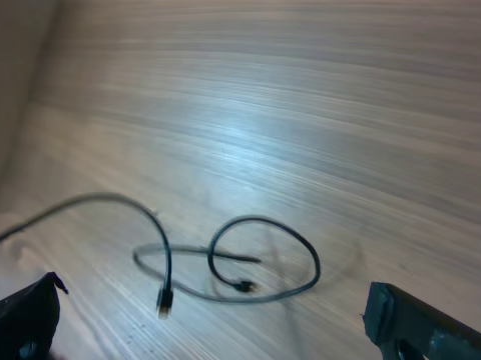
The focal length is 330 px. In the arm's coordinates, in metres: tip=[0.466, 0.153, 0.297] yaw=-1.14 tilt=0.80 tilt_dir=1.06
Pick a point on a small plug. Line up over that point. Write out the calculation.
Small plug: at (165, 295)
Going straight down, the gripper lands at: (364, 256)
Offset right in the image ~ -0.287 m
Offset up in the image ~ -0.067 m
Image right, in the arm's axes = (cos(yaw), sin(yaw)) = (cos(-1.14), sin(-1.14)) = (0.418, -0.909)
Image up, in the arm's axes = (-sin(yaw), cos(yaw)) = (0.909, 0.418)
Move = offset right * image right + offset up * image up = -0.287 * (0.418, -0.909) + (-0.067) * (0.909, 0.418) = (-0.181, 0.233) m
Target = tip + move = (0.466, 0.153) + (-0.181, 0.233) = (0.285, 0.386) m
Length of the move = sqrt((-0.181)**2 + 0.233**2) = 0.295 m
Already lined up (within 0.02 m)? 0.295 >= 0.02, so no
